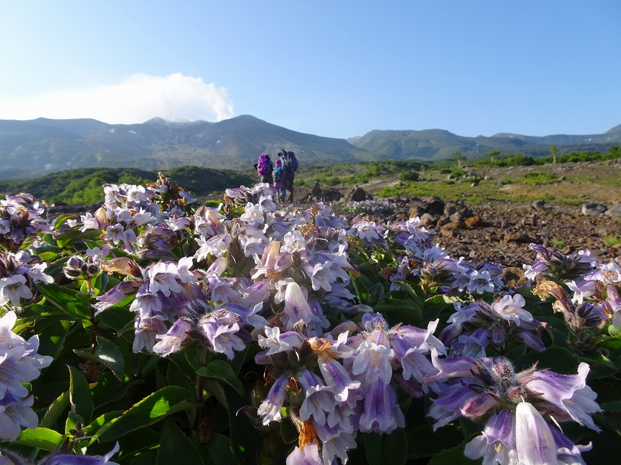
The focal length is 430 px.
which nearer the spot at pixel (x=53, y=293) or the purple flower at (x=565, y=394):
The purple flower at (x=565, y=394)
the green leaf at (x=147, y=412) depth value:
174 mm
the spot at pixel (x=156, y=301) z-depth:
182 mm
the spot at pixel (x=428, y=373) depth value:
161 mm
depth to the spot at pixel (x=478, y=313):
214 mm
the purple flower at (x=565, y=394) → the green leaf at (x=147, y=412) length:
155 mm
